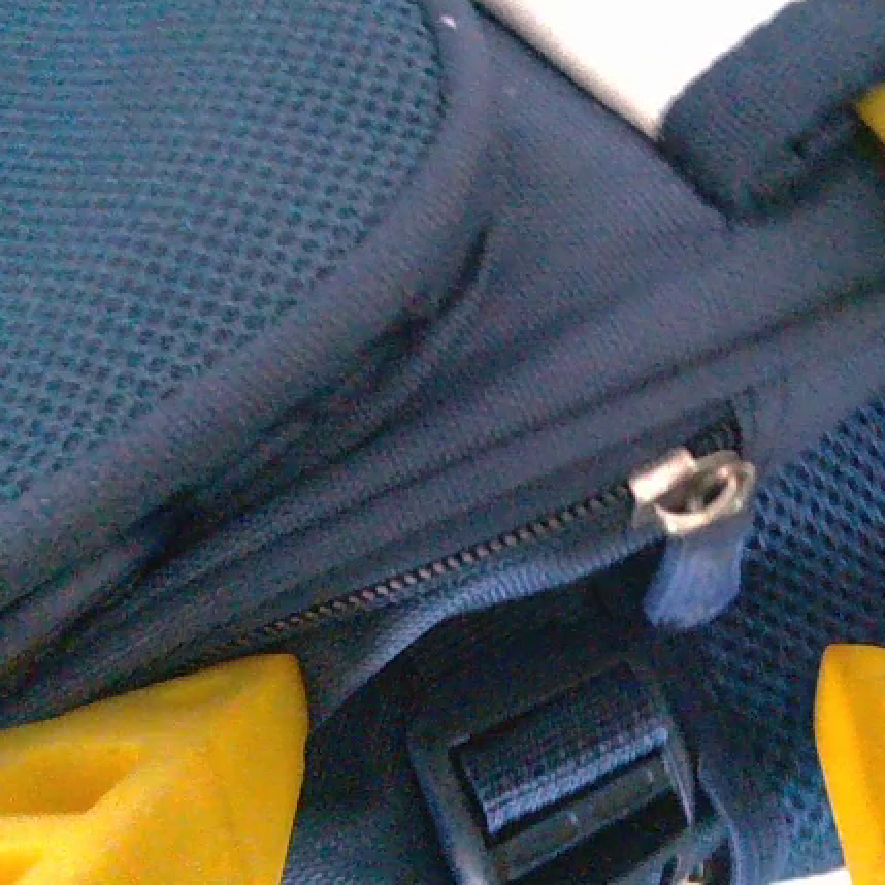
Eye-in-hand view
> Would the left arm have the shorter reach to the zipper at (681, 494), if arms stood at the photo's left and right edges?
no
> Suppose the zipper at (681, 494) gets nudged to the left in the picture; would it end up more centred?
yes
